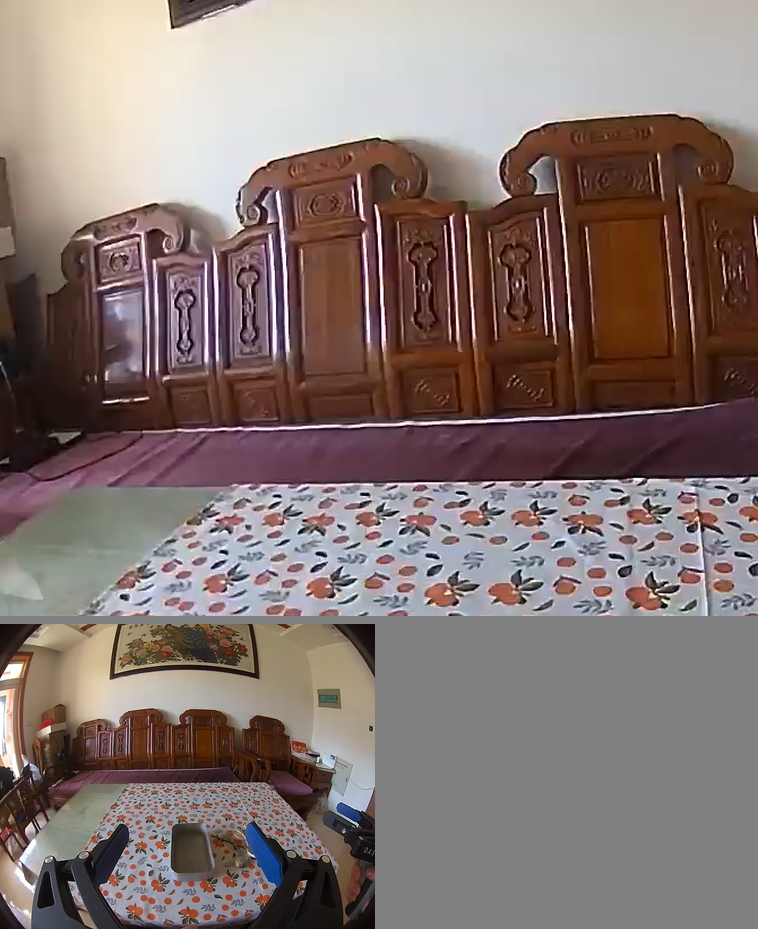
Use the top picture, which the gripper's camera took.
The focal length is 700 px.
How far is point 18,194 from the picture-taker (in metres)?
2.211

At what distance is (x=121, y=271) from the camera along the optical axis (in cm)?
202.6

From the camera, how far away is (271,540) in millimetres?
850

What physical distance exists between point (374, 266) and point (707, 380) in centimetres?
81.3

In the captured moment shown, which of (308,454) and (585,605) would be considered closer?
(585,605)

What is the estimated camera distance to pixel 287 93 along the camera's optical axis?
5.881 ft

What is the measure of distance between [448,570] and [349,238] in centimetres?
112.7

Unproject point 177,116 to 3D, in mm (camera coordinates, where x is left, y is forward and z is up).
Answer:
(583, 1926, 576)

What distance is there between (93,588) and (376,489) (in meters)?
0.418

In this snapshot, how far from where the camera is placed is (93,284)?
2073mm

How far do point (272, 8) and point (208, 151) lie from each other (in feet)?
1.429

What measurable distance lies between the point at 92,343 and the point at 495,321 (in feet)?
4.171

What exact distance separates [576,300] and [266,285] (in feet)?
2.596

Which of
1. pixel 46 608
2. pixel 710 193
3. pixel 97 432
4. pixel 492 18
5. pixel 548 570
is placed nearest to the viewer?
pixel 548 570

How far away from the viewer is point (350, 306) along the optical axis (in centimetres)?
171.4

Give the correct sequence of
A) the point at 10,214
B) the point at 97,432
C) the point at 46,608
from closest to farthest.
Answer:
1. the point at 46,608
2. the point at 97,432
3. the point at 10,214

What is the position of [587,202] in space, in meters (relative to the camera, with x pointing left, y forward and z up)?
(-0.455, 1.503, 0.249)

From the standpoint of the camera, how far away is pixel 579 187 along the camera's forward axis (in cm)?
151.0

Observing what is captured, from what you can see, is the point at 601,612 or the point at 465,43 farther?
the point at 465,43

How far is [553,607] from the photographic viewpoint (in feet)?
1.968

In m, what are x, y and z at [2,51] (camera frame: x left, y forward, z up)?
(1.344, 2.144, 0.996)

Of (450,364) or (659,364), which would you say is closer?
(659,364)

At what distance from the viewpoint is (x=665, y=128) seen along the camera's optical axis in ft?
4.659
